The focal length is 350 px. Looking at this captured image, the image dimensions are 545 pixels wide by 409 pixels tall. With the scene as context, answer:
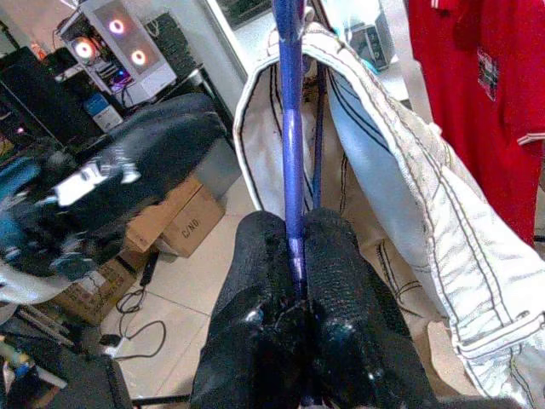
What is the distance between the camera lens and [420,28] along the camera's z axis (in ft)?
2.199

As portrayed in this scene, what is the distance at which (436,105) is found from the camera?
0.767m

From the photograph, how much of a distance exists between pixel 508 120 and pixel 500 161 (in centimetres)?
10.6

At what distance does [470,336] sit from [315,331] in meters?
0.156

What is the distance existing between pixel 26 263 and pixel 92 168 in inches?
2.22

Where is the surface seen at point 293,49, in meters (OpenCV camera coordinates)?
(0.005, -0.033, 0.076)

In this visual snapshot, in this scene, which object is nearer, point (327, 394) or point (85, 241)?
point (327, 394)

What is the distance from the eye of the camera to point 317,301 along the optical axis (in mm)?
62

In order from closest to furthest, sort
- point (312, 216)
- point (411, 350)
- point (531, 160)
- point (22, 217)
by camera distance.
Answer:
point (411, 350)
point (312, 216)
point (22, 217)
point (531, 160)

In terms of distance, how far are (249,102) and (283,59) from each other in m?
0.062

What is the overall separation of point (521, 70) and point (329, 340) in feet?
1.899

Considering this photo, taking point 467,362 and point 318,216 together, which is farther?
point 467,362

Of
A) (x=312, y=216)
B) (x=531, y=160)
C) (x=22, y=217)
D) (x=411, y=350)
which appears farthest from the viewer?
(x=531, y=160)

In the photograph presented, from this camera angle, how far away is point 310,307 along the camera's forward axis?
0.064 m

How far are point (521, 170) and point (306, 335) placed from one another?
673mm

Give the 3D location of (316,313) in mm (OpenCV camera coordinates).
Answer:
(8, 20, 61)

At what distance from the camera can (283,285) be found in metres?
0.066

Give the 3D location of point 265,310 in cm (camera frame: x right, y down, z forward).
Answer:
(-0.1, 1.9, 6.0)

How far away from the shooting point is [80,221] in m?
0.158

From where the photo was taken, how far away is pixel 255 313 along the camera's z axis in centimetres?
5.9

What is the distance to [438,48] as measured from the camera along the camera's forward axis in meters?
0.657

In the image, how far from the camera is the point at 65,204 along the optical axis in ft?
0.503

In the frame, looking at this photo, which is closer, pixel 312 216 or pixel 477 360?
pixel 312 216
